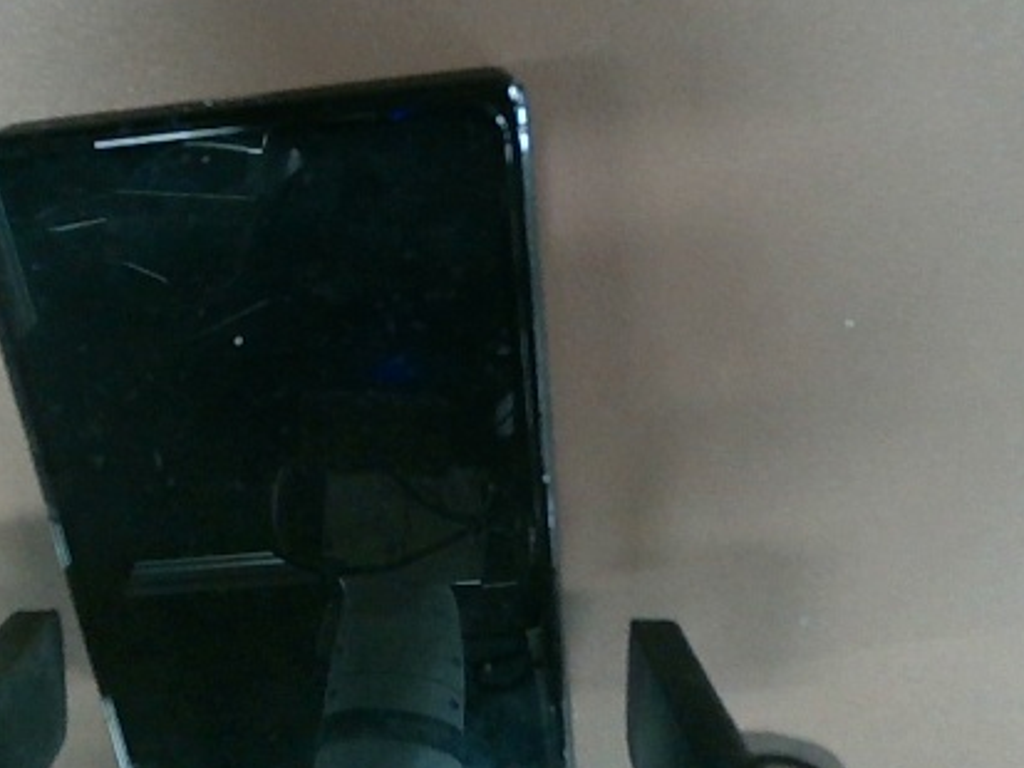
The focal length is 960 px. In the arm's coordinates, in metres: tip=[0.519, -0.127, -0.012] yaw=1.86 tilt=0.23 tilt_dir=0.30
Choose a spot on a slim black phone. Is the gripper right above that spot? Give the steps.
Slim black phone: at (266, 301)
Going straight down, the gripper lands at: (354, 640)
Offset right in the image ~ -0.009 m
Offset up in the image ~ 0.068 m
Image right, in the arm's axes = (cos(yaw), sin(yaw)) = (cos(1.86), sin(1.86)) = (-0.285, 0.958)
Image up, in the arm's axes = (-sin(yaw), cos(yaw)) = (-0.958, -0.285)
Move = offset right * image right + offset up * image up = -0.009 * (-0.285, 0.958) + 0.068 * (-0.958, -0.285) = (-0.063, -0.028) m
Target = tip + move = (0.519, -0.127) + (-0.063, -0.028) = (0.456, -0.155) m
Length of the move = sqrt((-0.063)**2 + (-0.028)**2) = 0.069 m
Lined up (within 0.02 m)? 0.069 >= 0.02, so no
